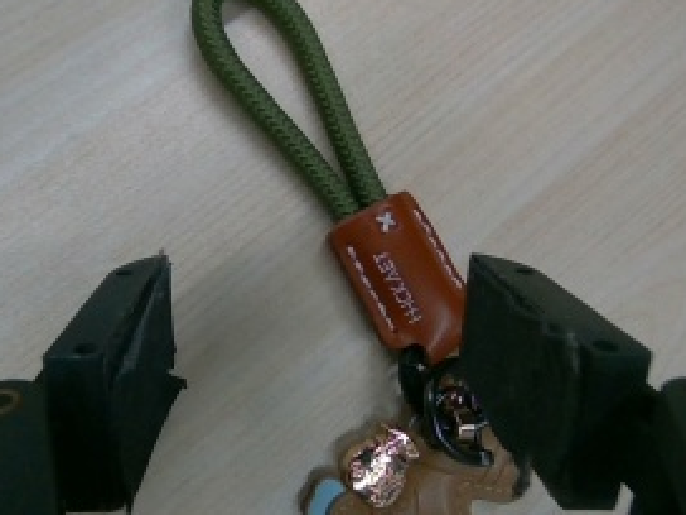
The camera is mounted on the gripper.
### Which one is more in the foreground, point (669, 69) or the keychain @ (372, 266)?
The keychain @ (372, 266)

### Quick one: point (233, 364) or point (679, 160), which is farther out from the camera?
Point (679, 160)

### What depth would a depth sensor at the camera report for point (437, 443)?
13 cm

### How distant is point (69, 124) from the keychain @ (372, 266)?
8 cm

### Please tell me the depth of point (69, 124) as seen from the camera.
12 cm

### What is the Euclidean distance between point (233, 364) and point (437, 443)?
5 cm

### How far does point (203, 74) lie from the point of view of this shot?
13 cm

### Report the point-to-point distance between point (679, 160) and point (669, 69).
3 cm

